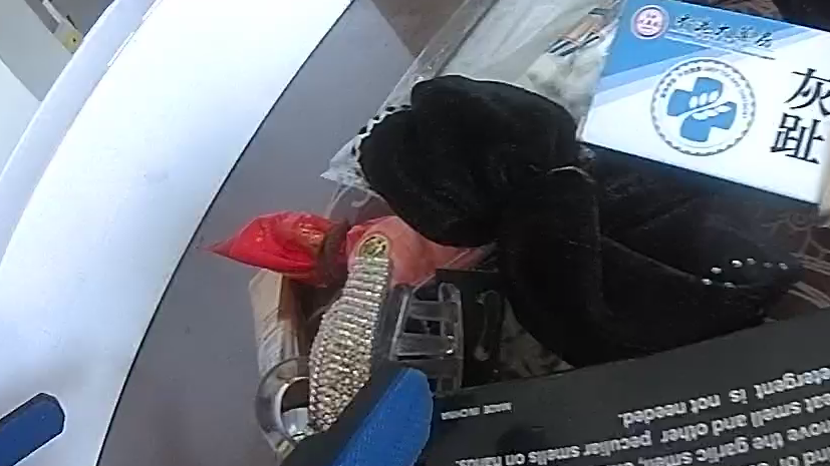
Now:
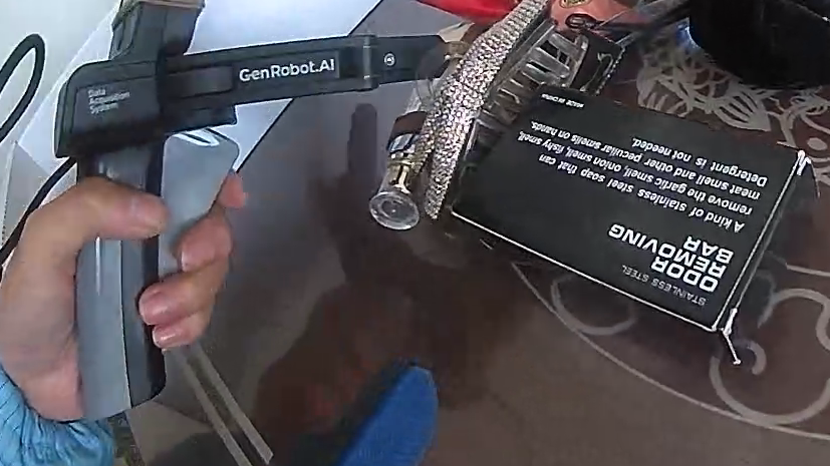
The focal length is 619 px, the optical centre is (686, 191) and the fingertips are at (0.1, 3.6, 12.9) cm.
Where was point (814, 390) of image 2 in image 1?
out of view
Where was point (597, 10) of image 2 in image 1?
[402, 267]
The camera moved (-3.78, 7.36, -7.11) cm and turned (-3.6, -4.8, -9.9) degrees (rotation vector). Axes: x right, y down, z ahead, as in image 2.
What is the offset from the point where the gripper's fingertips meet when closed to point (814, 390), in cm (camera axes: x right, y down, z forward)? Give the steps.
Same point in image 1: out of view, so can't triangulate
Estimated depth: about 17.0 cm
Right of the camera: about 3.7 cm
Down from the camera: about 5.8 cm
Offset = (right, down, depth) - fingertips = (3.7, 5.8, 17.0) - (0.1, 3.6, 12.9) = (3.6, 2.2, 4.1) cm
Would the fingertips close on that exact spot? no
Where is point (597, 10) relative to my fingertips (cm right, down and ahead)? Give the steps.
Same point in image 1: (402, 267)
Lens distortion: noticeable, but triangulation still works here
Without the rotation = (402, 267) rotated by (3.6, 4.8, 9.9) degrees = (458, 182)
Parallax in y = 182 - 10 = 172 px
Pixels from centre = 182 - 191 = -9 px
Depth = (focal length * move down - pixels from centre * move ahead) / parallax = (619 * 7.36 - (-9) * (-7.11)) / 172 = (4555.84 - 63.99) / 172 = 4491.85 / 172 = 26.1 cm
Right of the camera: about -3.9 cm
Down from the camera: about -8.0 cm
Offset = (right, down, depth) - fingertips = (-3.9, -8.0, 26.1) - (0.1, 3.6, 12.9) = (-4.0, -11.6, 13.2) cm
Would the fingertips close on that exact spot? no
